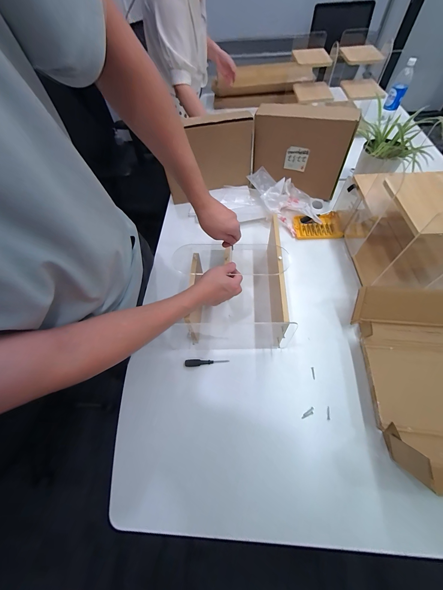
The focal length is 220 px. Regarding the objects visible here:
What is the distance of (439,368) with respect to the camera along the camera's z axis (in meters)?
0.53

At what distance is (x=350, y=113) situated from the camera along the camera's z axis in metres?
0.65

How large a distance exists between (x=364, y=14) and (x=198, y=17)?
1.72 m

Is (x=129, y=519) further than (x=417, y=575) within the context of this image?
No

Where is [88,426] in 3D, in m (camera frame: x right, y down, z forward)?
(-0.641, 0.634, 1.077)

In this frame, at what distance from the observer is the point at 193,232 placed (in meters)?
0.83

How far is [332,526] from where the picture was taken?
15.84 inches

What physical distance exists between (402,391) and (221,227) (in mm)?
555

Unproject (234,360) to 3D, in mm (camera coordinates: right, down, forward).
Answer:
(34, 169, 574)

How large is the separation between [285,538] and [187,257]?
706mm

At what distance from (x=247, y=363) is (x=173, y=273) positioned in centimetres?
36.6

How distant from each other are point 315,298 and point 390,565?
1.46 meters

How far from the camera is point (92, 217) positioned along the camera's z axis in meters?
0.30

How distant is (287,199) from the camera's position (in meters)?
0.82

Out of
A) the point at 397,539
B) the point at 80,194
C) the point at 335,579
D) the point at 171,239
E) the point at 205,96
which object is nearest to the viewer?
the point at 80,194

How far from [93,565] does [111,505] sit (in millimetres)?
685

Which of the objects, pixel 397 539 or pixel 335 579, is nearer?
pixel 397 539

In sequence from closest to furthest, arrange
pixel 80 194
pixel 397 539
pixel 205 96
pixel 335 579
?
1. pixel 80 194
2. pixel 397 539
3. pixel 335 579
4. pixel 205 96

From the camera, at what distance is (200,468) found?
1.569 ft

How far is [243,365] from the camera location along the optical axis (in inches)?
22.40

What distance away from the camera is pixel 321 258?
72.6cm

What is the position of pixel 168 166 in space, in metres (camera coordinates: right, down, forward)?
(-0.090, -0.221, 0.384)

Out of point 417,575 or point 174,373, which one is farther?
point 417,575
